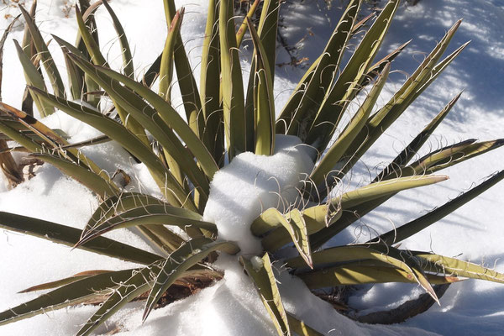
Query: How far from the camera would you say the yucca leaf at <333, 211> is?
Result: roughly 918 mm
Query: Can the hand, opened 20 mm, get around the yucca leaf at <333, 211>? Reply YES or NO.
Result: NO
Query: Quick check: width of the green leaf with yellow edge at <364, 275>?
Result: roughly 27 mm
Query: How much distance separates the camera from the green leaf with yellow edge at <364, 275>?
Result: roughly 1019 mm
